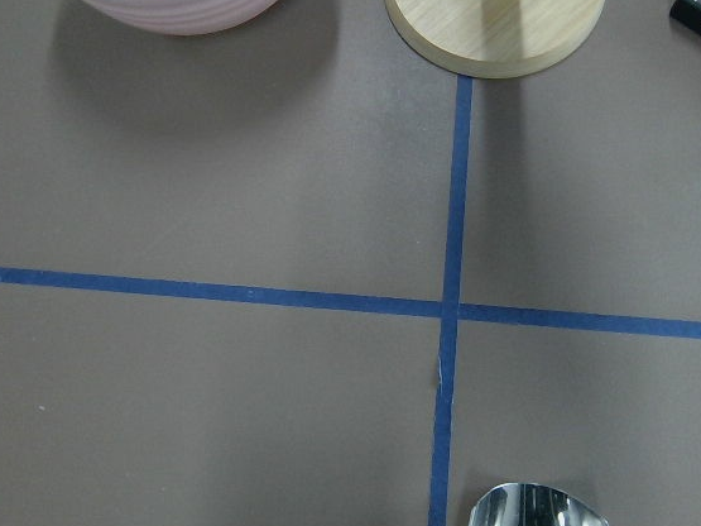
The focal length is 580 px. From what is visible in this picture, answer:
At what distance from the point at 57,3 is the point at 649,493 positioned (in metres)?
0.505

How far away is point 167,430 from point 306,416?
83mm

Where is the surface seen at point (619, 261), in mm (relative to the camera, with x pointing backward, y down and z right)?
(-349, -1, 163)

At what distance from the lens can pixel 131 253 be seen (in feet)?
1.239

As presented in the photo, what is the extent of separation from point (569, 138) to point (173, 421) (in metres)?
0.301

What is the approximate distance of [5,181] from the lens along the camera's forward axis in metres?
0.398

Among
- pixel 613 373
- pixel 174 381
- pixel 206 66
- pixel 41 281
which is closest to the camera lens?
pixel 613 373

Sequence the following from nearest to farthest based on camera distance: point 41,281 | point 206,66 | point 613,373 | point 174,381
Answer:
point 613,373, point 174,381, point 41,281, point 206,66

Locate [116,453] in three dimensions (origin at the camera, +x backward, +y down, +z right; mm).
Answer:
(-348, 112, -138)

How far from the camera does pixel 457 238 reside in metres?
0.362

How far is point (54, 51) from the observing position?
0.420m

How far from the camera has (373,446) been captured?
33.6cm

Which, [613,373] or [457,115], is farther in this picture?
[457,115]

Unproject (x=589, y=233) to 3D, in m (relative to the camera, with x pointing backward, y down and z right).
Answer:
(-0.355, -0.018, 0.147)

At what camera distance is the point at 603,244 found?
1.157 ft

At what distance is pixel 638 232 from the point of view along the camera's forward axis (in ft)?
1.157

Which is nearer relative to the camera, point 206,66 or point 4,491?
point 4,491

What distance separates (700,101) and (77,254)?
1.353ft

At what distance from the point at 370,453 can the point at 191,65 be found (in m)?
0.284

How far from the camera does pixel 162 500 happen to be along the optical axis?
33.9 cm

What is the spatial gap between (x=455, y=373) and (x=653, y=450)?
11.8 cm

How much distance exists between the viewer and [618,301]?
0.344 meters
